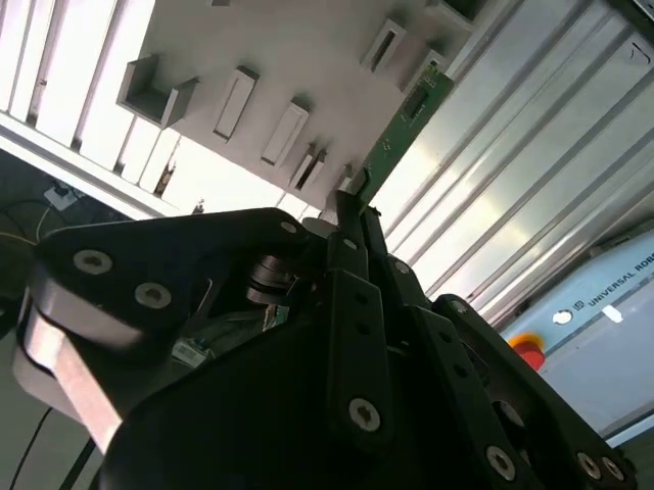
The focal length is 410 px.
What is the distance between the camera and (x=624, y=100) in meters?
0.31

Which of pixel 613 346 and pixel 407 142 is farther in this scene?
pixel 613 346

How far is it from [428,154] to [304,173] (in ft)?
0.35

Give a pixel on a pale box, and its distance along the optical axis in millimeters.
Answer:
(603, 338), 396 millimeters

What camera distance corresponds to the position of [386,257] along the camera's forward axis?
0.14 meters

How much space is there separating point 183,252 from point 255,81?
0.25 meters

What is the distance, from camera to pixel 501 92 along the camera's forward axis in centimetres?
31.4

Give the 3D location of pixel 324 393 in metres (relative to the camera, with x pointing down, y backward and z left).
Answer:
(0.025, -0.068, 0.000)

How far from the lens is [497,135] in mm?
332

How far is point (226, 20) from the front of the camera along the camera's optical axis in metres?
0.29

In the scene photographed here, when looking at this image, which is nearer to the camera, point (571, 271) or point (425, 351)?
point (425, 351)

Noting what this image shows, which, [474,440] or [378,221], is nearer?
[474,440]

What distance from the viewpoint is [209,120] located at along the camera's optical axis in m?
0.33

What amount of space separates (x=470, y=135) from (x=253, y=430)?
0.32 m

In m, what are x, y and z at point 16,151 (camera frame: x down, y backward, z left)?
(-0.082, -0.362, 0.279)

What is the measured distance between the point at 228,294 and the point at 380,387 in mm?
52

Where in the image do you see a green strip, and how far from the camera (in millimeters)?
(408, 116), 162 millimeters

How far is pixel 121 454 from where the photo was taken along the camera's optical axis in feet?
0.17

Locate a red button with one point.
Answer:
(526, 352)

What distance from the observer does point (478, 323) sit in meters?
0.12
